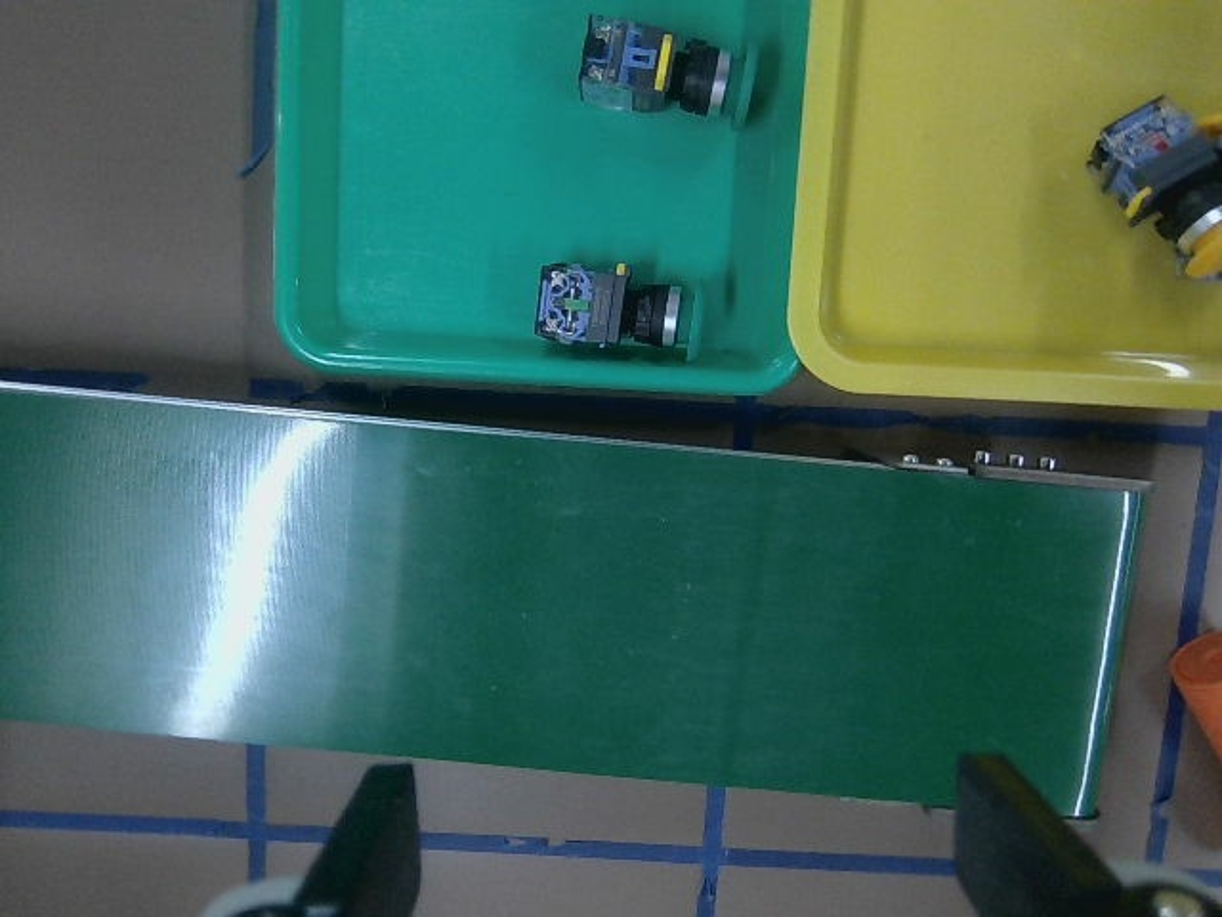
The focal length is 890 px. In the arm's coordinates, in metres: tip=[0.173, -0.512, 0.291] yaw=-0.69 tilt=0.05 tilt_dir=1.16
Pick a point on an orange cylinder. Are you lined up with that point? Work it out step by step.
Orange cylinder: pixel (1194, 658)
Going straight down, the gripper lands at: (651, 558)
Gap right in the image ≈ 0.280 m
Gap up in the image ≈ -0.069 m
Image right, in the arm's axes = (cos(yaw), sin(yaw)) = (cos(-0.69), sin(-0.69)) = (0.771, -0.637)
Image up, in the arm's axes = (-sin(yaw), cos(yaw)) = (0.637, 0.771)
Move = gap right · image right + gap up · image up = 0.280 · (0.771, -0.637) + (-0.069) · (0.637, 0.771) = (0.172, -0.232) m
New position = tip + move = (0.173, -0.512) + (0.172, -0.232) = (0.345, -0.744) m
Distance to move = √(0.172² + (-0.232)²) = 0.289 m
Lined up (within 0.02 m)? 0.289 ≥ 0.02, so no
